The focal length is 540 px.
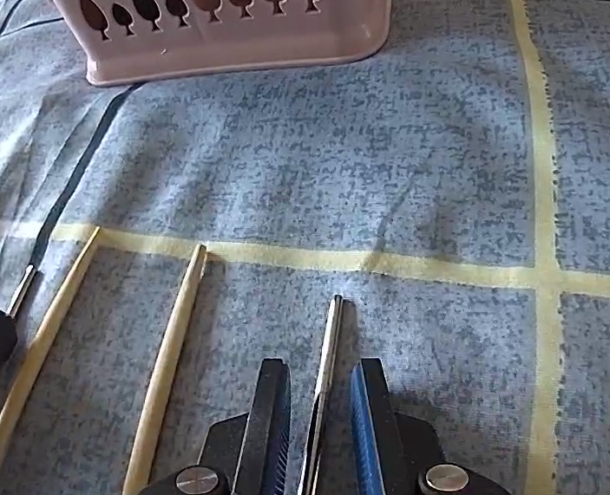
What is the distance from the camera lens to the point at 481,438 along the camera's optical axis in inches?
4.43

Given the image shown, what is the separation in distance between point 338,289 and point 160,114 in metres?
0.11

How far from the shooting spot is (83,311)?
158 millimetres

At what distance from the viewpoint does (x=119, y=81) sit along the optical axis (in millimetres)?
229

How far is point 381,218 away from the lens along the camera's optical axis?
153 millimetres

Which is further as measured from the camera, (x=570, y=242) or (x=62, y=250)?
(x=62, y=250)

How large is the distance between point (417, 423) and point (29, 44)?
1.004 ft

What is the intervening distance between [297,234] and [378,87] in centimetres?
6.7

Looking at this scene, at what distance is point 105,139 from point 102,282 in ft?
0.23

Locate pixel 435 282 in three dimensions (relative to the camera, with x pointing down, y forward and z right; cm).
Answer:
(0.9, 13.8, 3.4)

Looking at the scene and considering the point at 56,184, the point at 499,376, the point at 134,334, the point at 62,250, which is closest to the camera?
the point at 499,376

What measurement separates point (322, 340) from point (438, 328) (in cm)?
3.0

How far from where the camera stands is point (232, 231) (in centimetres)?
16.4

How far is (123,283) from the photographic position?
0.16 m

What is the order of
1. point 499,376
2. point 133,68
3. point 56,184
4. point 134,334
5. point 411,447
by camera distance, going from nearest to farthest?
1. point 411,447
2. point 499,376
3. point 134,334
4. point 56,184
5. point 133,68

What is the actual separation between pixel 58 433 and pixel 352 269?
0.10 meters

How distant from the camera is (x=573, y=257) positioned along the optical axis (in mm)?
132

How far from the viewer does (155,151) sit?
19.2cm

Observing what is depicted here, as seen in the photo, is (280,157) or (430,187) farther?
(280,157)

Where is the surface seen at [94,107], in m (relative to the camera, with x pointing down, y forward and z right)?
(-0.062, 0.219, -0.094)

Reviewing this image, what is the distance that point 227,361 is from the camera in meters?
0.14

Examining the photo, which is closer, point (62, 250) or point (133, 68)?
point (62, 250)

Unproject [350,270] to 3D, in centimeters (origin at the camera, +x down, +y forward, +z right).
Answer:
(0.6, 14.6, 1.3)
